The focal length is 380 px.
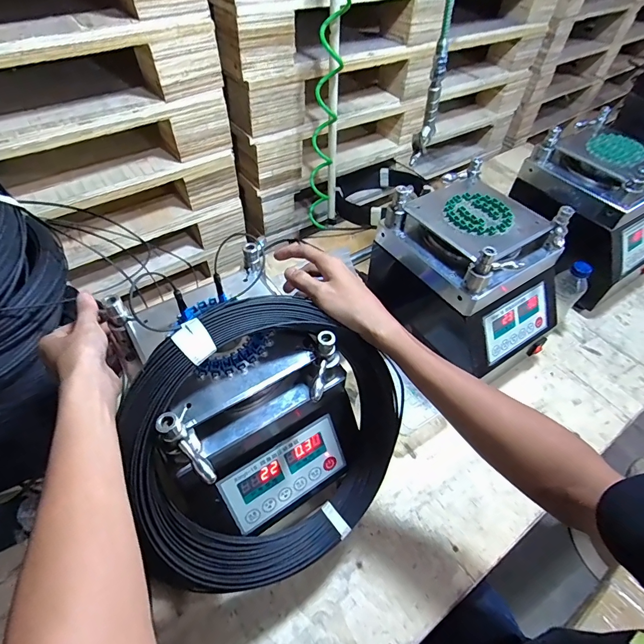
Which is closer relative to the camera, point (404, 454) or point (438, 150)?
point (404, 454)

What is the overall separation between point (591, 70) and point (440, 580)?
6.138 ft

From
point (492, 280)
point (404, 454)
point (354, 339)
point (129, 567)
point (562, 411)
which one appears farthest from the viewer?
point (562, 411)

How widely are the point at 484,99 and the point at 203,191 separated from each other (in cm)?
98.2

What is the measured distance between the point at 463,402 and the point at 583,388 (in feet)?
1.620

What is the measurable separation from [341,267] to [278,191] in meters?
0.599

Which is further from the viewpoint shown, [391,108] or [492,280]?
[391,108]

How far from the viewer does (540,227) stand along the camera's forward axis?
0.600 metres

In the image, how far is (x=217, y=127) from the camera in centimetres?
80.1

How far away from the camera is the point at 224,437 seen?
404 mm

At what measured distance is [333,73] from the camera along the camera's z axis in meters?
0.768

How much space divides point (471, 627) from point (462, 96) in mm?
1338

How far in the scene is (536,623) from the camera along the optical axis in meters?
1.192

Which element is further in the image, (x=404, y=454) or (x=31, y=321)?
(x=404, y=454)

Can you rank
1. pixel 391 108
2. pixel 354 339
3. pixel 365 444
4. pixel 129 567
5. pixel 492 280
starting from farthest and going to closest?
pixel 391 108 > pixel 492 280 > pixel 365 444 > pixel 354 339 > pixel 129 567

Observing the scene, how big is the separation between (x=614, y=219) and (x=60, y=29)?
0.986m

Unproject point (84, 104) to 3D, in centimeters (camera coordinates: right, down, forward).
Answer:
(-42.0, -38.4, 67.7)

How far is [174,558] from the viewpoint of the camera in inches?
14.12

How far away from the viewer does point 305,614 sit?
19.69 inches

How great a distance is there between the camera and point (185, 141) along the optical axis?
776 millimetres

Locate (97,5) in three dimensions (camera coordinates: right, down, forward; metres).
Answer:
(-0.393, -0.554, 0.670)

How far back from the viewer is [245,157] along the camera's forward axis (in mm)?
923

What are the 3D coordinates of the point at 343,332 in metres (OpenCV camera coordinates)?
(0.024, 0.012, 0.427)
